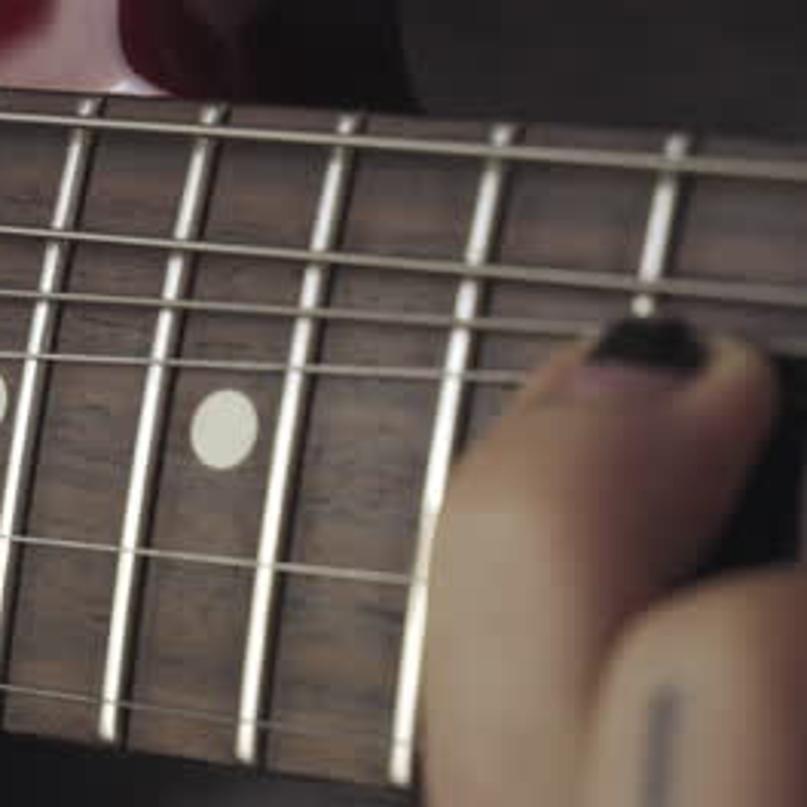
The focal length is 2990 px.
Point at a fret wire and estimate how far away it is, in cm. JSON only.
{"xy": [444, 456], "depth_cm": 23.4}
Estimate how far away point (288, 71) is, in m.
0.291
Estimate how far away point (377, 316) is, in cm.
23.9
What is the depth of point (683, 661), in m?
0.201
